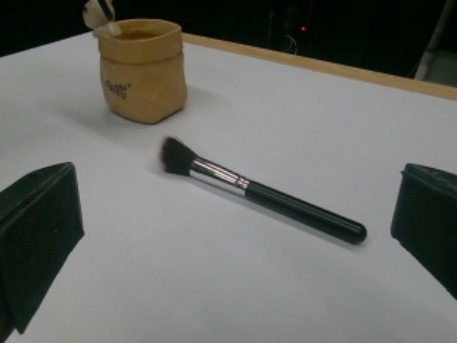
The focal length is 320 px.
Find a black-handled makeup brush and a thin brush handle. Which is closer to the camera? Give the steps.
Black-handled makeup brush: at (183, 162), depth ≈ 22.9 cm
Thin brush handle: at (276, 200), depth ≈ 19.7 cm
Depths: 19.7 < 22.9
Closer: thin brush handle
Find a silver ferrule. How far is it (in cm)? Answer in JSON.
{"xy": [207, 171], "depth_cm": 22.2}
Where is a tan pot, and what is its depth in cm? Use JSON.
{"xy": [142, 69], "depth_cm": 26.9}
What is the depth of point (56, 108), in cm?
33.3
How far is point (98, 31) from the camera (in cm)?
27.4
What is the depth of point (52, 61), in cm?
45.2
